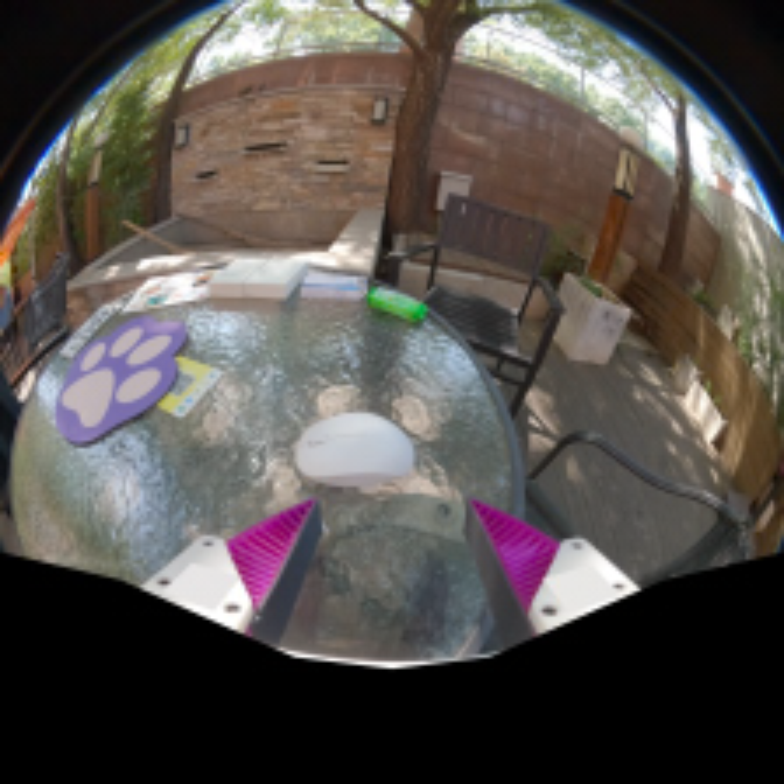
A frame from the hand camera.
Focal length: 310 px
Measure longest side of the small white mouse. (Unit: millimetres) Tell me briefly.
Physically, the small white mouse is about 95 mm in length.
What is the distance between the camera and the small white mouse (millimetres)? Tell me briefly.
The small white mouse sits 236 mm from the camera.
